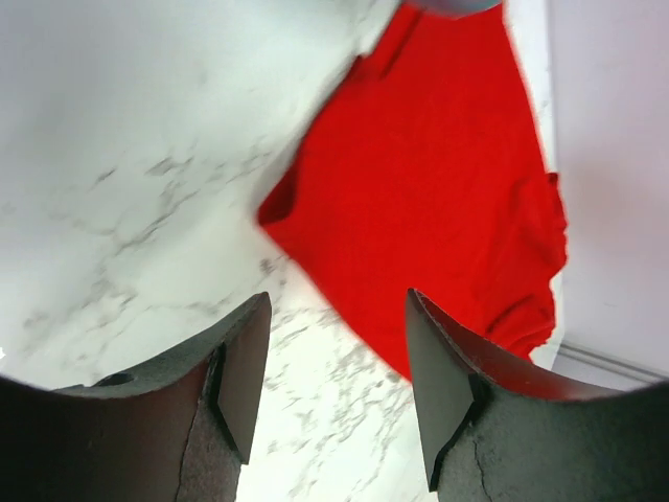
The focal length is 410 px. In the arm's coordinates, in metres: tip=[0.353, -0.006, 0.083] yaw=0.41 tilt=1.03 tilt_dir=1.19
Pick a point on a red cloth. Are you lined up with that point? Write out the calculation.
Red cloth: pixel (416, 185)
Where the gripper would land if lowered straight down: (225, 271)
Gap right in the picture ≈ 0.162 m
Gap up in the picture ≈ 0.031 m
Picture right, in the arm's axes = (cos(yaw), sin(yaw)) = (cos(0.41), sin(0.41)) = (0.917, 0.399)
Picture up, in the arm's axes = (-sin(yaw), cos(yaw)) = (-0.399, 0.917)
Move = gap right · picture right + gap up · picture up = 0.162 · (0.917, 0.399) + 0.031 · (-0.399, 0.917) = (0.136, 0.093) m
New position = tip + move = (0.353, -0.006) + (0.136, 0.093) = (0.489, 0.087) m
Length of the move = √(0.136² + 0.093²) = 0.165 m
Lined up (within 0.02 m)? 0.165 ≥ 0.02, so no
